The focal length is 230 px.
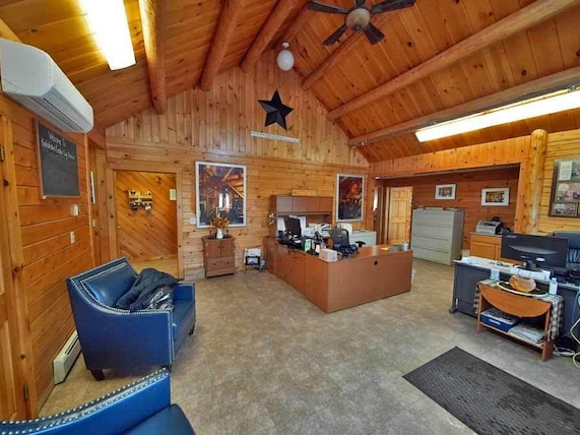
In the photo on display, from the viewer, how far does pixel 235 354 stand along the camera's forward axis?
2353mm

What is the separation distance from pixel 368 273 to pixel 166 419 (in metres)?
2.84

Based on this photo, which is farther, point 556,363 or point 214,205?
point 214,205

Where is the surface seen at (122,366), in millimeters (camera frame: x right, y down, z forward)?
(-1364, 1217, 1959)

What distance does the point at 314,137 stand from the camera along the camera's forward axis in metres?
5.80

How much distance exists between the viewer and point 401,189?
7.98 metres

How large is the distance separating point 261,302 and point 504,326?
2938 millimetres

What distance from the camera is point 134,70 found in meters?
2.75

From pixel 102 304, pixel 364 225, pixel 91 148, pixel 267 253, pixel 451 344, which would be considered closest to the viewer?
pixel 102 304

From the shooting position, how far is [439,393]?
182 cm

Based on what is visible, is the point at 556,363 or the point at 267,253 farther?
the point at 267,253

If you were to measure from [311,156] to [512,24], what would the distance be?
3.83 m

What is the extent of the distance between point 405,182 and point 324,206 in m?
3.37

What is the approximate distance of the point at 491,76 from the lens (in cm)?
329

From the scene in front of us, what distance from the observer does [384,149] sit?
5926mm

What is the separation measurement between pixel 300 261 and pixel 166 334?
2.17 meters

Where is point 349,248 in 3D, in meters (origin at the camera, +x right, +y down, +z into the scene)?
(0.93, 0.48, 3.58)

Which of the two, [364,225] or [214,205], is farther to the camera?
[364,225]

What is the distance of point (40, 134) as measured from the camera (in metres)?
1.89

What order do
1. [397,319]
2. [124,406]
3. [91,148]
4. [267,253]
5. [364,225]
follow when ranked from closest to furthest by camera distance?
[124,406] → [397,319] → [91,148] → [267,253] → [364,225]

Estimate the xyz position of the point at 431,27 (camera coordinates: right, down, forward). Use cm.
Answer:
(196, -262, 318)

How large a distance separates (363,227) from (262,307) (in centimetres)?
432

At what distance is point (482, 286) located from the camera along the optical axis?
258cm
